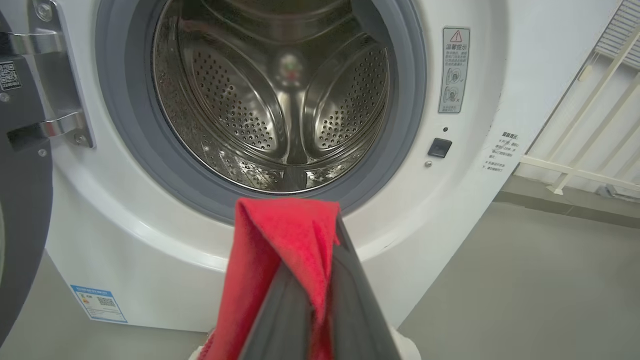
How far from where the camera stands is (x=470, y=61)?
0.229 meters

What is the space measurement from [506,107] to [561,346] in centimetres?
74.6

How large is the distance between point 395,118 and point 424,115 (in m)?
0.031

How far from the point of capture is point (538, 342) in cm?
58.9

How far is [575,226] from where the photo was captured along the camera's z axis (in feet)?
3.798

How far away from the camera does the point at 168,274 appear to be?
1.158 ft

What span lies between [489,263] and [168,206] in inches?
37.44

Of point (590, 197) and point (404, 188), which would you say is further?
point (590, 197)

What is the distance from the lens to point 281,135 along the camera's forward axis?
0.616m

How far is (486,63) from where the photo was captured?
228 mm

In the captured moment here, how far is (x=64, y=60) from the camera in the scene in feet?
0.667

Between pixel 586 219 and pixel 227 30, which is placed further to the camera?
pixel 586 219

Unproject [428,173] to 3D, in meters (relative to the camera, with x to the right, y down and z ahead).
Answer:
(0.132, -0.004, 0.297)

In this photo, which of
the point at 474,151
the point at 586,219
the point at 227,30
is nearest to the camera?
the point at 474,151

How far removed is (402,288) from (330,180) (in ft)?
0.690

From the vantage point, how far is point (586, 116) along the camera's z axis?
116.3 cm

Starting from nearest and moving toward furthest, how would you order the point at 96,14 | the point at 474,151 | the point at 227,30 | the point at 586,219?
the point at 96,14, the point at 474,151, the point at 227,30, the point at 586,219

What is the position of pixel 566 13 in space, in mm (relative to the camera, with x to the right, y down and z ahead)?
(214, -143, 197)

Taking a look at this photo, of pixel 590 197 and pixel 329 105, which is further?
pixel 590 197

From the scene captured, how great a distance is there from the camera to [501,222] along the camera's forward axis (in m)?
1.057

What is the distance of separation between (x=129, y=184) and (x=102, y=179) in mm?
30

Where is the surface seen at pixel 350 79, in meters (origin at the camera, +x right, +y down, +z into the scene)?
(0.064, -0.199, 0.501)

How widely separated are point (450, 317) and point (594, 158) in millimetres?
1444
